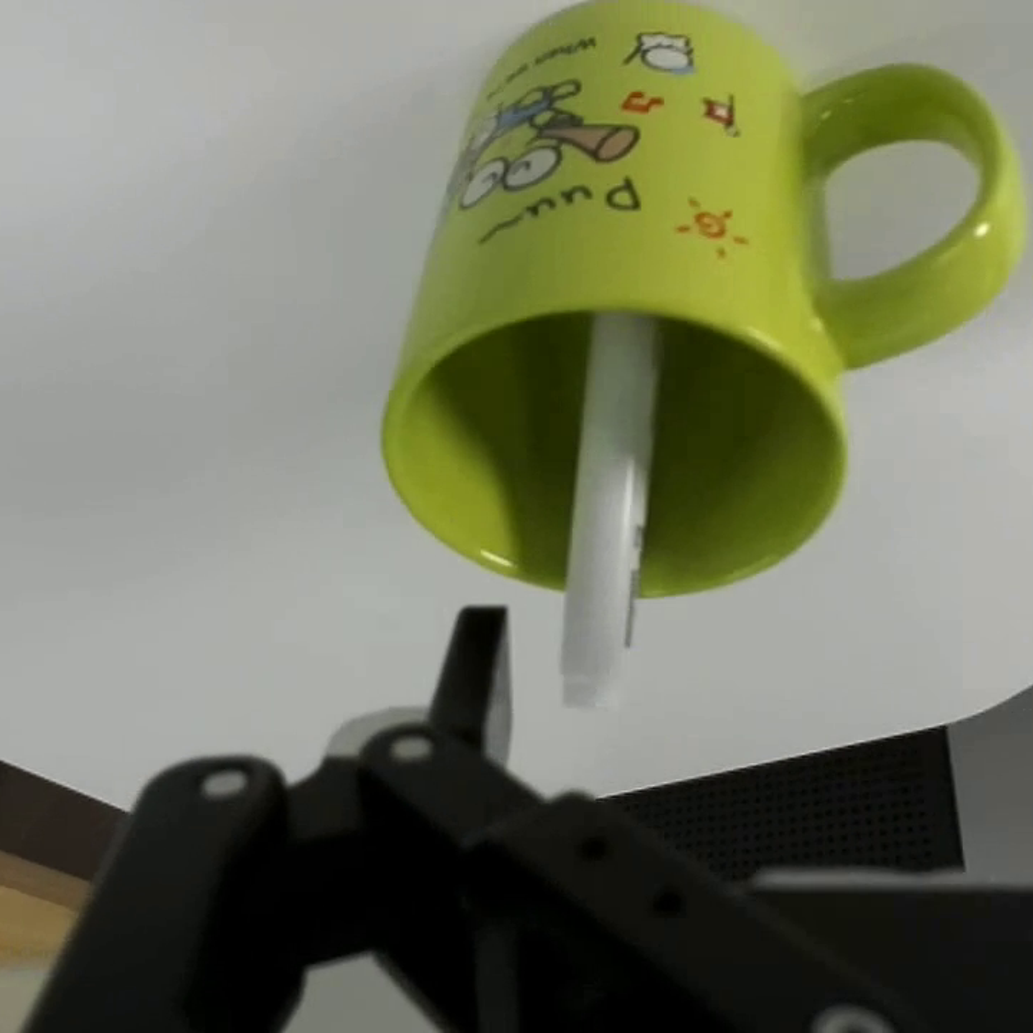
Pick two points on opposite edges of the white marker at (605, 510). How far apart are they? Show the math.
Physical size ≈ 1.4 cm
Opposite edges: (575, 507), (646, 514)
Size in pixels = √((646 − 575)² + (514 − 507)²) = 71 px
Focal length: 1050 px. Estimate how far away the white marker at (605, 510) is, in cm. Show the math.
Depth = focal length × physical size / size in pixels = 1050 × 1.4 / 71 = 20.7 cm
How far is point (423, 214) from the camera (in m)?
0.268
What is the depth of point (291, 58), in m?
0.236
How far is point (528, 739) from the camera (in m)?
0.521
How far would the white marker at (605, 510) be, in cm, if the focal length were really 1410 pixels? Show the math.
Depth = focal length × physical size / size in pixels = 1410 × 1.4 / 71 = 27.8 cm
